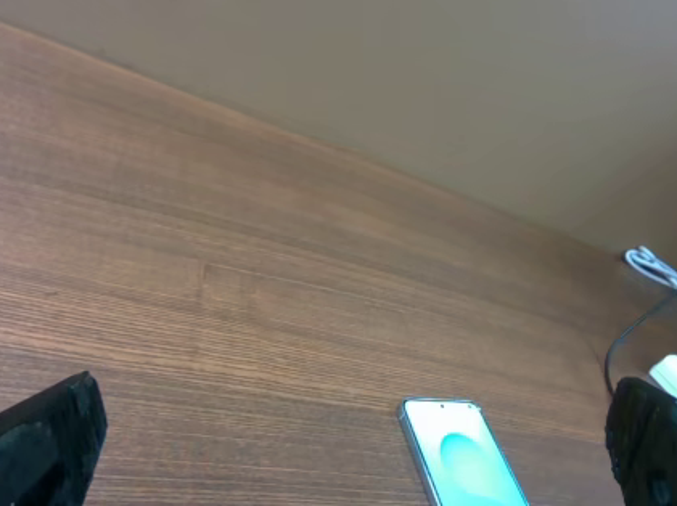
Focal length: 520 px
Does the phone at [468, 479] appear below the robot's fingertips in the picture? yes
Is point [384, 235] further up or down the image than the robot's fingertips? up
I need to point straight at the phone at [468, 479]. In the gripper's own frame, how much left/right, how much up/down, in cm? 6.5cm to the right / 21.5cm down
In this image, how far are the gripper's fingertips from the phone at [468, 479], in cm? 26.8cm
